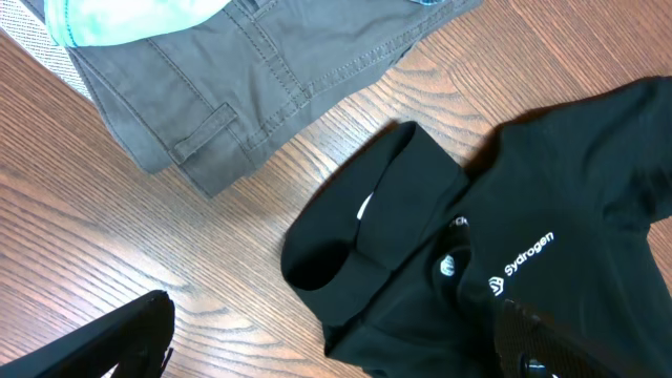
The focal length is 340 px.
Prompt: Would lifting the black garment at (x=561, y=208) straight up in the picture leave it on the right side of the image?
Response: Yes.

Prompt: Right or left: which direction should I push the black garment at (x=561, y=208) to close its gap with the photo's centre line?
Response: Left.

